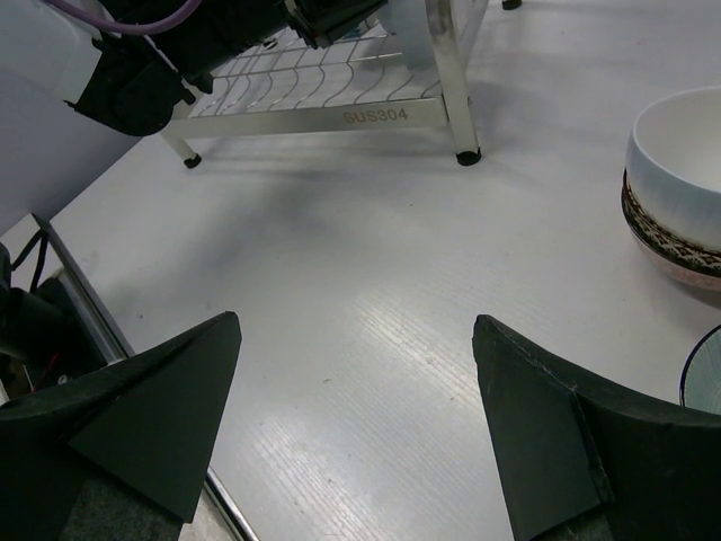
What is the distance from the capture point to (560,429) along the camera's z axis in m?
0.08

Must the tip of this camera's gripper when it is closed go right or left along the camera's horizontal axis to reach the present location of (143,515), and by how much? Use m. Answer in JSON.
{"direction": "left", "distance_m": 0.040}

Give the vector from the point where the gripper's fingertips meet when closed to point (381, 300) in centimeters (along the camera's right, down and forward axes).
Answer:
(1.5, 0.8, 22.6)

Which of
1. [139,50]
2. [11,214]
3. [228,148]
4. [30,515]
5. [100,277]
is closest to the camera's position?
[30,515]

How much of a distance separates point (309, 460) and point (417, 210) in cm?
23.3

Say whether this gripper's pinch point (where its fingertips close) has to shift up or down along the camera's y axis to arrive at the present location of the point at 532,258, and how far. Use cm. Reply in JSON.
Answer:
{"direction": "up", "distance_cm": 2.7}

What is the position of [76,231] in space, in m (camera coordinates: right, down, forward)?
(-0.412, -0.053, 0.616)

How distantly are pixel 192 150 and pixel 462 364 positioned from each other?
46.6 cm

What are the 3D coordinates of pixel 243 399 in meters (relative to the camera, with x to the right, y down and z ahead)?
(-0.105, 0.109, 0.369)

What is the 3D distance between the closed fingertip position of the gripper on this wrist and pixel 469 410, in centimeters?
18.6

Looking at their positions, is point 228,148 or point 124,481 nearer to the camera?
point 124,481

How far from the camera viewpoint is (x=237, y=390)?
14.78 inches

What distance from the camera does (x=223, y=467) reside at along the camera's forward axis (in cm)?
34.2

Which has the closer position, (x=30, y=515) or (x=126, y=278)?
(x=30, y=515)

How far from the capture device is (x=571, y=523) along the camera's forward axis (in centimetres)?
7.7

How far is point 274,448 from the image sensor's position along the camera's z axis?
1.101 ft

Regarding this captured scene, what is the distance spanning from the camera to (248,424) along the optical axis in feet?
1.16

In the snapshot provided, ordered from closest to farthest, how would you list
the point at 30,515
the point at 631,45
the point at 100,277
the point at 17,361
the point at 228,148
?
the point at 30,515
the point at 631,45
the point at 17,361
the point at 100,277
the point at 228,148

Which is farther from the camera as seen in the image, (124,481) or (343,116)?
(343,116)

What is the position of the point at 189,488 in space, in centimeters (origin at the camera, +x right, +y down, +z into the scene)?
(-4.5, 5.5, 11.0)

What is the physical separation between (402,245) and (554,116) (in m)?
0.19

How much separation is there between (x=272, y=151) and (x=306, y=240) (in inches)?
6.76

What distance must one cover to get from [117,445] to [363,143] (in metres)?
0.45

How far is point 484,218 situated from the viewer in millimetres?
384

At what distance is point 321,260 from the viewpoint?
423 millimetres

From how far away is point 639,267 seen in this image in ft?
1.03
